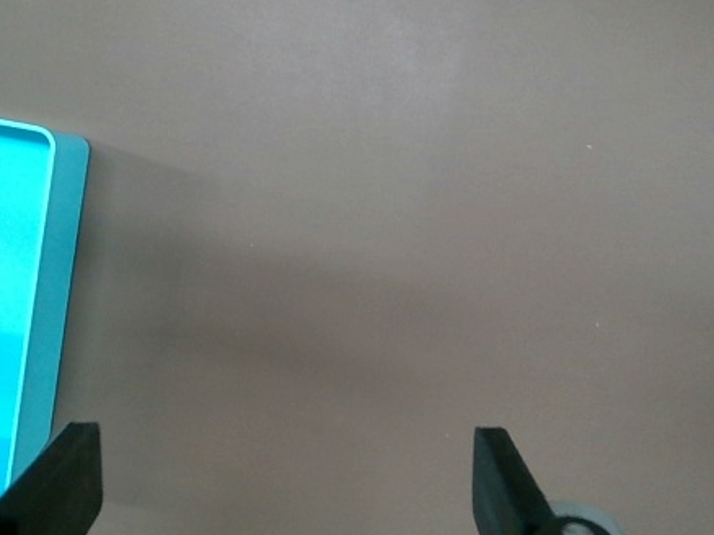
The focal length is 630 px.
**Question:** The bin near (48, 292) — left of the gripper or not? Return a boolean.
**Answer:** true

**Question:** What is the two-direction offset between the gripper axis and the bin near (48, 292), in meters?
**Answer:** left: 0.226, down: 0.046

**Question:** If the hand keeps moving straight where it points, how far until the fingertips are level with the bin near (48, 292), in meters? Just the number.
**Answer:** 0.359

